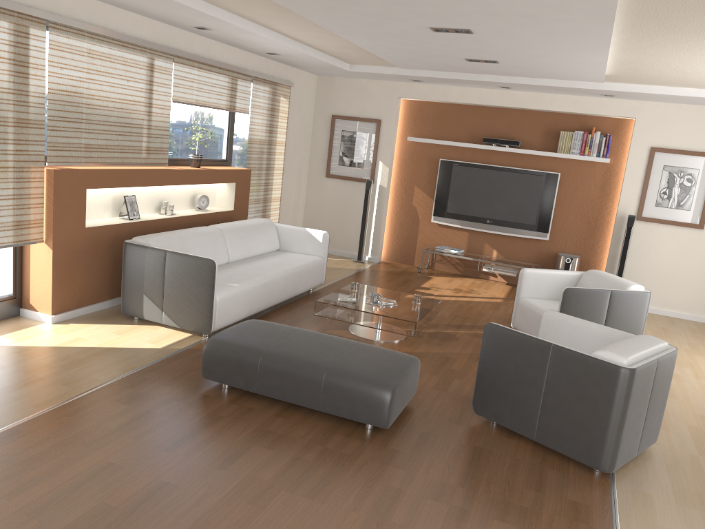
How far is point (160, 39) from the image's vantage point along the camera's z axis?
5.54 meters

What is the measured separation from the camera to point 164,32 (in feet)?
18.3

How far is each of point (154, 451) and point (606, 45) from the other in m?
3.92

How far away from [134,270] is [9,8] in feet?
6.64

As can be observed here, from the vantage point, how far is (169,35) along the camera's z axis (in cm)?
565

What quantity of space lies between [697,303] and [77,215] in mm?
6887

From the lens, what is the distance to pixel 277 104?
772 cm

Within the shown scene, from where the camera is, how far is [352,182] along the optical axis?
8.73 m

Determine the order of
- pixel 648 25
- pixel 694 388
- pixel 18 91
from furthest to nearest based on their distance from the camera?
pixel 694 388
pixel 18 91
pixel 648 25

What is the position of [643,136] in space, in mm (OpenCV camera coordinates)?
(3483, -1529, 7311)

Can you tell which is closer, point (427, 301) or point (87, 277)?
point (87, 277)

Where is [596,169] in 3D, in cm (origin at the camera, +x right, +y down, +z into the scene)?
(311, -121, 778)

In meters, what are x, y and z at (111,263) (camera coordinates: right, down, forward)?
(-2.10, -0.01, 5.31)

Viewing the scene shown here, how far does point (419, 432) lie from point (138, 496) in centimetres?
165

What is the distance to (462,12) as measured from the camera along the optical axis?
3783 mm

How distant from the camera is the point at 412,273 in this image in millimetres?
8264

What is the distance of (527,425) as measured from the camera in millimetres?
3641

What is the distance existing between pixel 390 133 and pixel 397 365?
17.2 ft

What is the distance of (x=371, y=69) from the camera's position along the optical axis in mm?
7567

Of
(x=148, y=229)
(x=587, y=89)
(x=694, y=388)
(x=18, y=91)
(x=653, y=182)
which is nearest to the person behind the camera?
(x=18, y=91)

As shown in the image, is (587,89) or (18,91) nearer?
(18,91)

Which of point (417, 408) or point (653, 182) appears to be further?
point (653, 182)

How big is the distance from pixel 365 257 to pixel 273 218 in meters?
1.48
